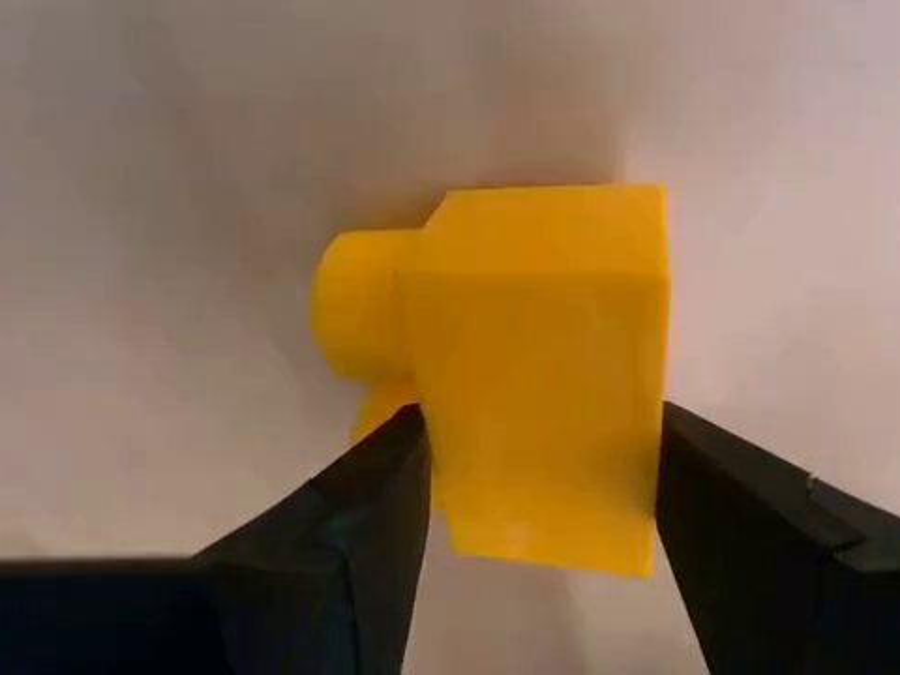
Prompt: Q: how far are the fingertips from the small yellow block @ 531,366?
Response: ~2.5 centimeters

